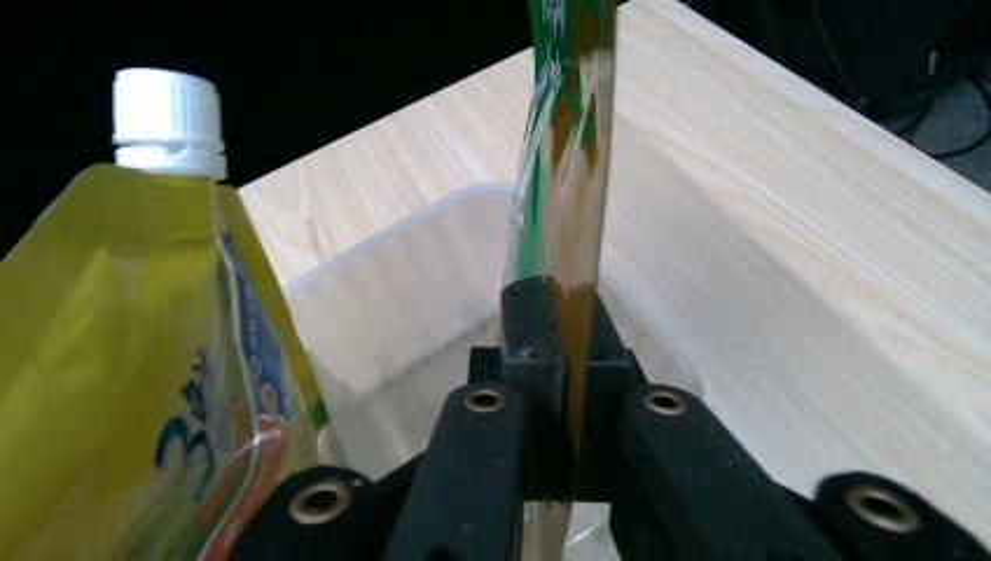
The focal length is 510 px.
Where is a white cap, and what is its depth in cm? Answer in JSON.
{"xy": [167, 101], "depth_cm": 10.7}
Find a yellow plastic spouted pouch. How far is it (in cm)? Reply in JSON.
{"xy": [155, 426], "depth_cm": 9.4}
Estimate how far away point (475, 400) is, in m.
0.074
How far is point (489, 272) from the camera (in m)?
0.262
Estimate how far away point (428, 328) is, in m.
0.269
